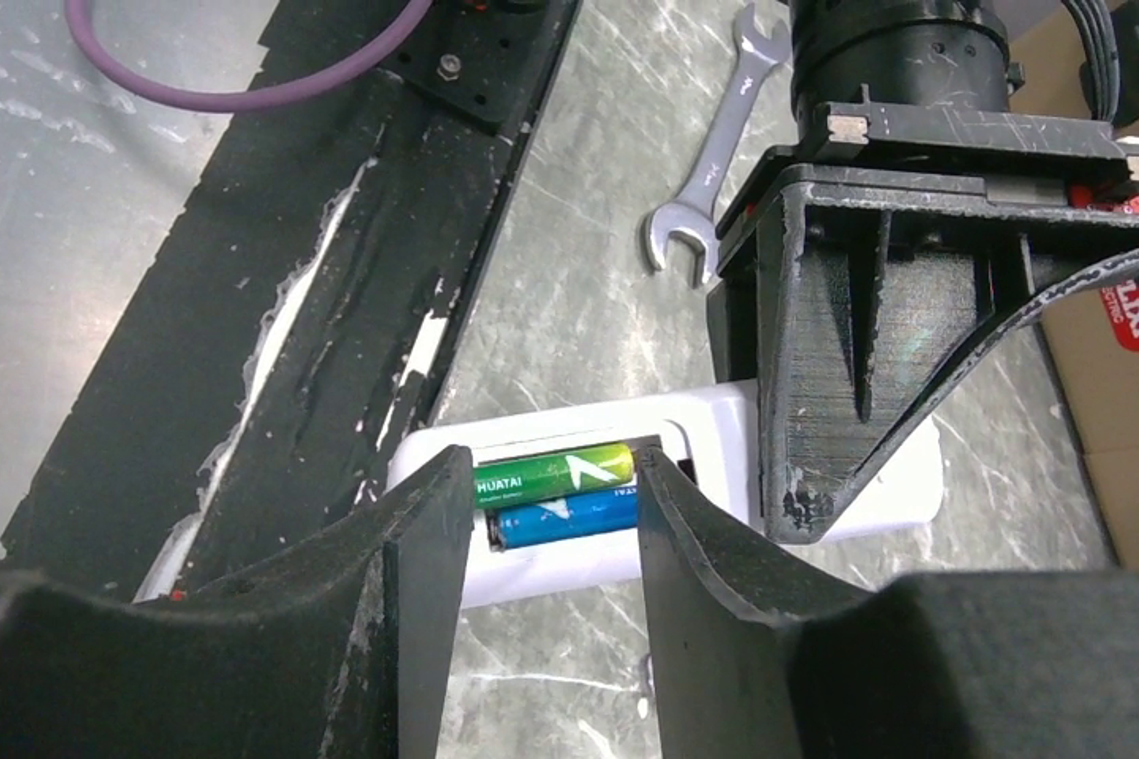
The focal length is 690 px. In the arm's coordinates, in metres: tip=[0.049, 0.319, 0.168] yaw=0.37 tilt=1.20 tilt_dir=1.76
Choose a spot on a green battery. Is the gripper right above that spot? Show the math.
Green battery: at (552, 475)
Where the gripper would land: (530, 470)
Gap right in the image ≈ 0.005 m
Gap up in the image ≈ -0.002 m
Image right, in the arm's axes = (cos(yaw), sin(yaw)) = (cos(0.37), sin(0.37)) = (0.932, 0.362)
Image up, in the arm's axes = (-sin(yaw), cos(yaw)) = (-0.362, 0.932)
Move = gap right · image right + gap up · image up = 0.005 · (0.932, 0.362) + (-0.002) · (-0.362, 0.932) = (0.005, 0.000) m
New position = tip + move = (0.049, 0.319) + (0.005, 0.000) = (0.054, 0.319) m
Distance to move = √(0.005² + 0.000²) = 0.005 m
Lined up (within 0.02 m)? 0.005 < 0.02, so yes
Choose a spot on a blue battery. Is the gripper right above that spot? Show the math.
Blue battery: at (600, 513)
Where the gripper would land: (530, 470)
Gap right in the image ≈ 0.017 m
Gap up in the image ≈ -0.010 m
Image right, in the arm's axes = (cos(yaw), sin(yaw)) = (cos(0.37), sin(0.37)) = (0.932, 0.362)
Image up, in the arm's axes = (-sin(yaw), cos(yaw)) = (-0.362, 0.932)
Move = gap right · image right + gap up · image up = 0.017 · (0.932, 0.362) + (-0.010) · (-0.362, 0.932) = (0.019, -0.003) m
New position = tip + move = (0.049, 0.319) + (0.019, -0.003) = (0.068, 0.316) m
Distance to move = √(0.019² + (-0.003)²) = 0.019 m
Lined up (within 0.02 m)? 0.019 < 0.02, so yes
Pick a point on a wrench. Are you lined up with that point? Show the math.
Wrench: at (684, 217)
Where the gripper would land: (530, 470)
Gap right in the image ≈ 0.141 m
Gap up in the image ≈ 0.170 m
Image right, in the arm's axes = (cos(yaw), sin(yaw)) = (cos(0.37), sin(0.37)) = (0.932, 0.362)
Image up, in the arm's axes = (-sin(yaw), cos(yaw)) = (-0.362, 0.932)
Move = gap right · image right + gap up · image up = 0.141 · (0.932, 0.362) + 0.170 · (-0.362, 0.932) = (0.070, 0.209) m
New position = tip + move = (0.049, 0.319) + (0.070, 0.209) = (0.119, 0.528) m
Distance to move = √(0.070² + 0.209²) = 0.220 m
Lined up (within 0.02 m)? 0.220 ≥ 0.02, so no
